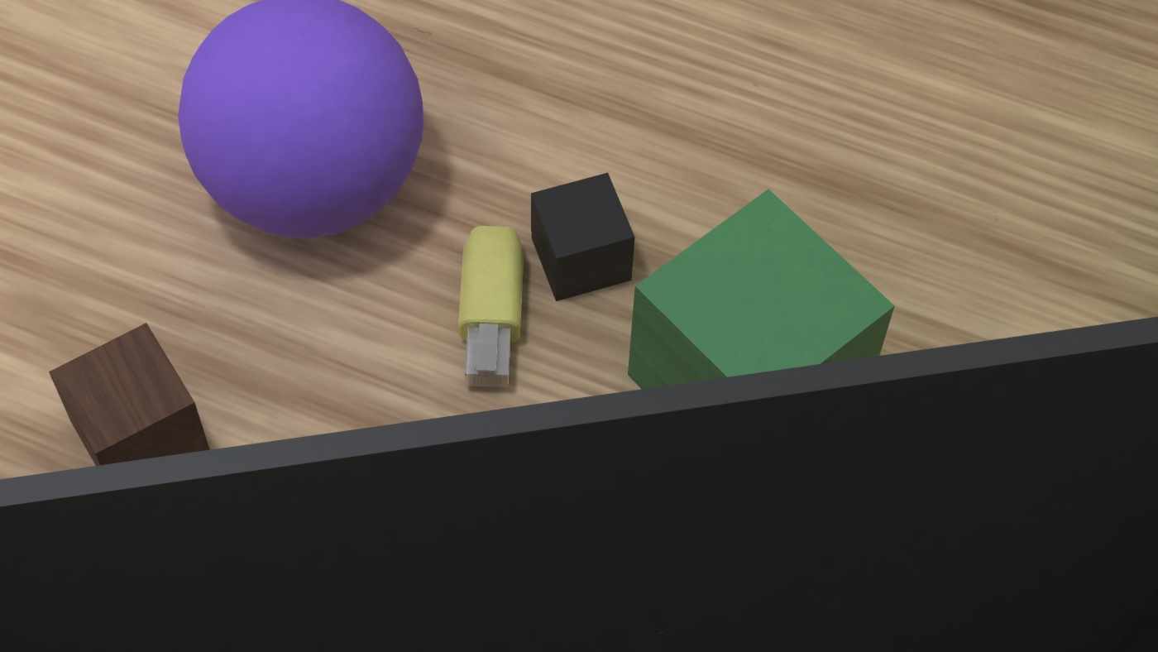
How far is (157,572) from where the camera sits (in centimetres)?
36.0

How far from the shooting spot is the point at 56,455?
52.1 cm

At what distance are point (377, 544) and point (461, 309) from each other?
17.5 cm

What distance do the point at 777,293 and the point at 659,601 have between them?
0.111m

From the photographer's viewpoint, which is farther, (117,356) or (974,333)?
(974,333)

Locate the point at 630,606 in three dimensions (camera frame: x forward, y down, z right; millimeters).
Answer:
(413, 59, 11)

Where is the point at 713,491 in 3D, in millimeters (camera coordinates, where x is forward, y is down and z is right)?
(371, 31, 25)

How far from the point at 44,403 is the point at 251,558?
0.620 ft

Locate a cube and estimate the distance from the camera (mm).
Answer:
(753,303), 495 mm

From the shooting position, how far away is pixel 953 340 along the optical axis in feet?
1.786

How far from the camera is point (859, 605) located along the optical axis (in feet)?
1.430

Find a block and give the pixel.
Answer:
[129,401]

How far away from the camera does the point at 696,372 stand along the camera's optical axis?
49.7 centimetres

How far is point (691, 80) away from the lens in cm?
58.9

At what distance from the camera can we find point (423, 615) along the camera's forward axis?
398 mm

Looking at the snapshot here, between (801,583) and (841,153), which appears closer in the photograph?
(801,583)

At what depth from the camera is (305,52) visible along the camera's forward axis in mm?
508

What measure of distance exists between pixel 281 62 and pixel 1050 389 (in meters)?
0.235

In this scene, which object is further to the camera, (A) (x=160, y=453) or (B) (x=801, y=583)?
(A) (x=160, y=453)
